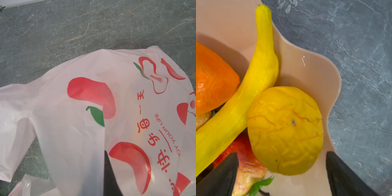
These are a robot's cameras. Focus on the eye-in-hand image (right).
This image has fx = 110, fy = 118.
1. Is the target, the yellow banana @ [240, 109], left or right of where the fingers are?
left
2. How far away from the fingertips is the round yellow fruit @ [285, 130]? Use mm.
around 27 mm
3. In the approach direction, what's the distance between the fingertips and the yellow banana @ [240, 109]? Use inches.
around 1.1 in
